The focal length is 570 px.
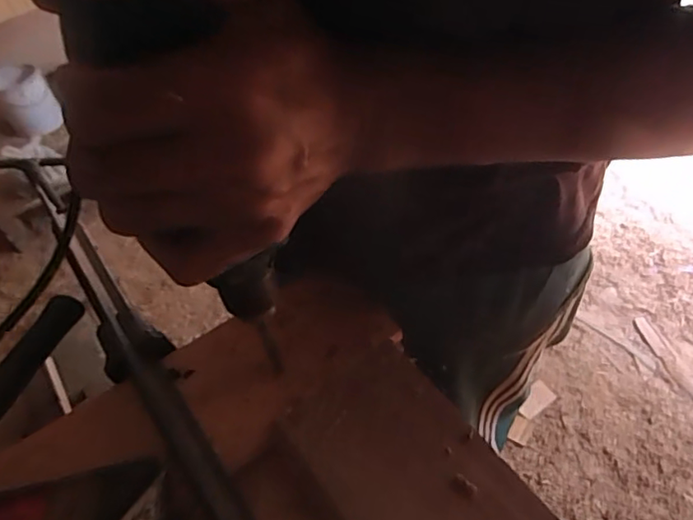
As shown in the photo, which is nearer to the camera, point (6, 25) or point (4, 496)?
point (4, 496)

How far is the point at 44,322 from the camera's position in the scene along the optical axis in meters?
0.460

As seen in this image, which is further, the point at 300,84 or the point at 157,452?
the point at 157,452

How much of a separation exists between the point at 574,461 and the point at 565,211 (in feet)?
2.872

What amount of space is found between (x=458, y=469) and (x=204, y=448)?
0.167 m

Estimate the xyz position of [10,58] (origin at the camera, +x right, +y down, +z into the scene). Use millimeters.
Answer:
(-1093, -663, 1977)

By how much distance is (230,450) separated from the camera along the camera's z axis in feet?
1.265

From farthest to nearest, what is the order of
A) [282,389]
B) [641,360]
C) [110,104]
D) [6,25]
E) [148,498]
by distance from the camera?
[6,25], [641,360], [282,389], [148,498], [110,104]

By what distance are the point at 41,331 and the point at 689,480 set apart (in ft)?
3.622

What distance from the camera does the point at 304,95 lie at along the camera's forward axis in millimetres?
214

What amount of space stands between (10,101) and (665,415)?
208.9 cm

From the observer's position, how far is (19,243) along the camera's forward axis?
1637mm

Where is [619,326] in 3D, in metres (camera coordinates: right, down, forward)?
(0.642, 0.154, 1.285)

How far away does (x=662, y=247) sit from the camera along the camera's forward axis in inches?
54.91

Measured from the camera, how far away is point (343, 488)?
1.184 feet

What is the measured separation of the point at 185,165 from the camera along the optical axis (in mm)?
195

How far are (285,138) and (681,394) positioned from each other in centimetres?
123.3

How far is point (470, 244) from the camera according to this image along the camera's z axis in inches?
15.96

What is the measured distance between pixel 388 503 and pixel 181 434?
0.145 meters

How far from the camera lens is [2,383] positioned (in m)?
0.431

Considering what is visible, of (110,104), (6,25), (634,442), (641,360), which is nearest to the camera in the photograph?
(110,104)

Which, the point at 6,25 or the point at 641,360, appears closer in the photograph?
the point at 641,360

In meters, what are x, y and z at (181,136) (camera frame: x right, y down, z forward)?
(-0.053, -0.040, 0.190)
